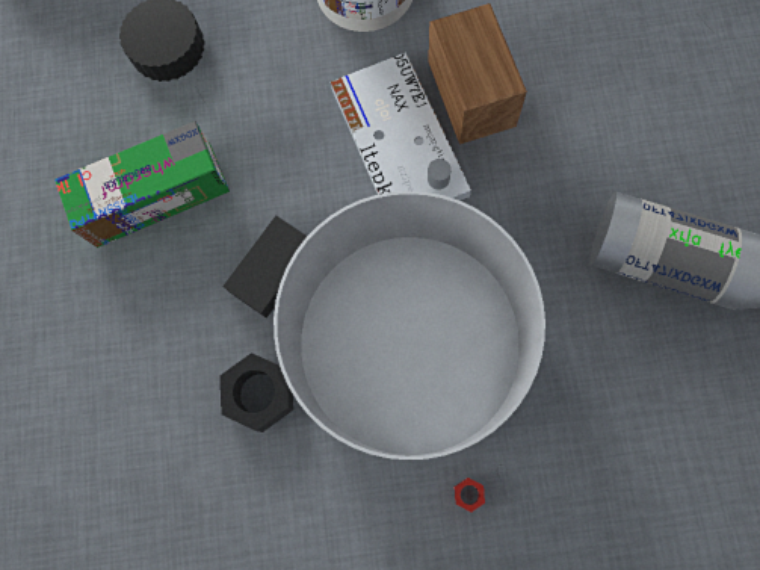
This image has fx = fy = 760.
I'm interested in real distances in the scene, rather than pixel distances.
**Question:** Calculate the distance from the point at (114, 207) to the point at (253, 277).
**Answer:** 9 cm.

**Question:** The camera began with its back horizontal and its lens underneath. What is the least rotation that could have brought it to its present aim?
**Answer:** 13°.

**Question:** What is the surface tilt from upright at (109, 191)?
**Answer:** 90°.

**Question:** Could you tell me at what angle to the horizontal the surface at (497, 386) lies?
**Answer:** 0°.

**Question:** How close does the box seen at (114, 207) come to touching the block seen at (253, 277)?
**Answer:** 4 cm.

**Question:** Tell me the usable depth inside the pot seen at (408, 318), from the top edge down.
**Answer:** 8 cm.

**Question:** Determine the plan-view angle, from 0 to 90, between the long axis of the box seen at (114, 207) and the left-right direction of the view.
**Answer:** 24°.

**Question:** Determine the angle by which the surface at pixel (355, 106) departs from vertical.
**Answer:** 90°.

